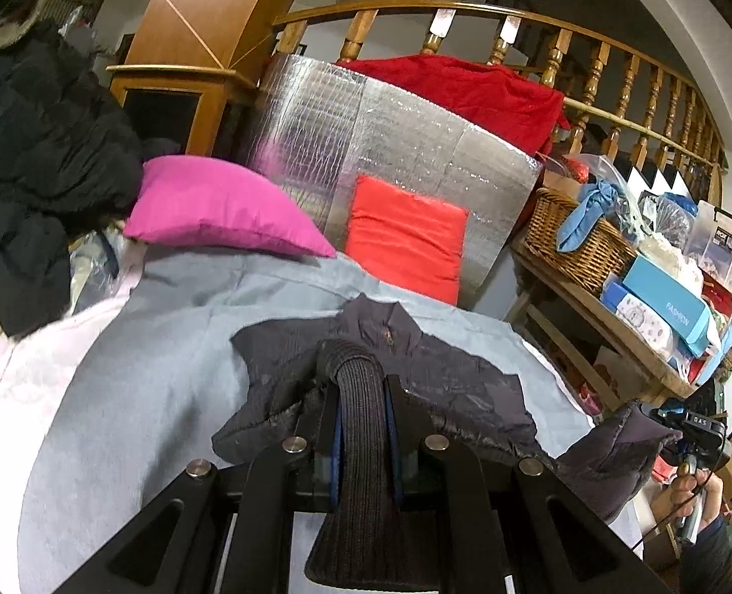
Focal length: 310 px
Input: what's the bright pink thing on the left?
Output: It's a pillow.
Input: Less than 200 centimetres from the camera: is that where pixel (507, 345) is? Return JSON.
Output: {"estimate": true}
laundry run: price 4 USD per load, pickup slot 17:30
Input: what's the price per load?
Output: 4 USD
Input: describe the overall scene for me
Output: A gripper is over a dark garment laid on a grey-blue sheet, with cushions and a silvery quilted panel behind it. A cluttered wooden surface with a basket and boxes is on the right, along with a hand holding a device. A curved wooden railing runs across the top.
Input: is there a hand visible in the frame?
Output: Yes, there's a hand at the right edge.
